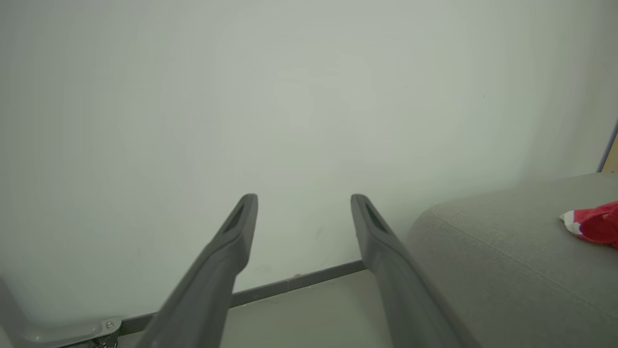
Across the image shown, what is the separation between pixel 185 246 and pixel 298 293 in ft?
1.268

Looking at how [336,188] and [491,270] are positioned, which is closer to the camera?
[491,270]

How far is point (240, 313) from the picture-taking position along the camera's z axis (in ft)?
2.257

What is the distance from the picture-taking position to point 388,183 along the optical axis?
2.601ft

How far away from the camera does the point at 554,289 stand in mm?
345

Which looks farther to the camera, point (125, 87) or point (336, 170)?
point (336, 170)

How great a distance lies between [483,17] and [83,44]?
3.362 ft

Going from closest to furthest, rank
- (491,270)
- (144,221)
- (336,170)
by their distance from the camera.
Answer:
(491,270), (144,221), (336,170)

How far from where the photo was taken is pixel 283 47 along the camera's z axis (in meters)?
0.540

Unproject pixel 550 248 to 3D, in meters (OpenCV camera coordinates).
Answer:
(0.425, 0.112, 0.389)

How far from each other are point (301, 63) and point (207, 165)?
1.110ft

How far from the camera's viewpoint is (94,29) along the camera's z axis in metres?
0.412

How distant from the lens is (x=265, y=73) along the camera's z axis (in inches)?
21.52

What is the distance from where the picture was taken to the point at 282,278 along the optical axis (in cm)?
75.8

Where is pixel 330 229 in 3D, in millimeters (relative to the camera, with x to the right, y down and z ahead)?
(71, 146, 765)

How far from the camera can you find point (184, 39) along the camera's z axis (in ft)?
1.538

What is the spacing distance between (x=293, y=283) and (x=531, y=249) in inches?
24.62

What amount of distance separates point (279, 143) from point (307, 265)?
0.418 m

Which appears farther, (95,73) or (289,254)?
(289,254)

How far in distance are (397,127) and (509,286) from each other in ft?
1.628

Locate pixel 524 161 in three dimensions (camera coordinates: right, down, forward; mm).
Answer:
(962, -107, 1006)

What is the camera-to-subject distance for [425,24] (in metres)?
0.631

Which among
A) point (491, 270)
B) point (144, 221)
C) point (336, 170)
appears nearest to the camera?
point (491, 270)
